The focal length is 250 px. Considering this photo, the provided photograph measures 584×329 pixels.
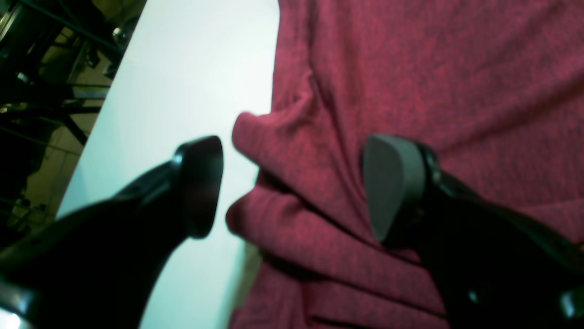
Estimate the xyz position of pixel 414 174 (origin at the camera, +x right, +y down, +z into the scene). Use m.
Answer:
(0.034, 0.002, 0.072)

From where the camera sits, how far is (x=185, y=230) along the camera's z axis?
0.084m

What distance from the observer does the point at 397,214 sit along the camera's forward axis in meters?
0.077

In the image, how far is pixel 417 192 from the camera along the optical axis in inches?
2.84

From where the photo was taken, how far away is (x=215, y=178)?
0.097 meters

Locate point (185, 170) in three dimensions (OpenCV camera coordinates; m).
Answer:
(-0.035, 0.001, 0.077)

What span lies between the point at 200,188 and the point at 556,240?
0.311 ft

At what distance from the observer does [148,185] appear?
7.2 centimetres

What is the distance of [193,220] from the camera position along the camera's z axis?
0.271ft

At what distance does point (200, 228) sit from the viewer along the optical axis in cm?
8.7

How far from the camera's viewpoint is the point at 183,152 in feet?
0.253

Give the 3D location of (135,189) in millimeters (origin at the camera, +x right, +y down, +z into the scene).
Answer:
(-46, 6, 70)

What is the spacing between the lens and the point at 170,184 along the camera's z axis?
0.245 ft
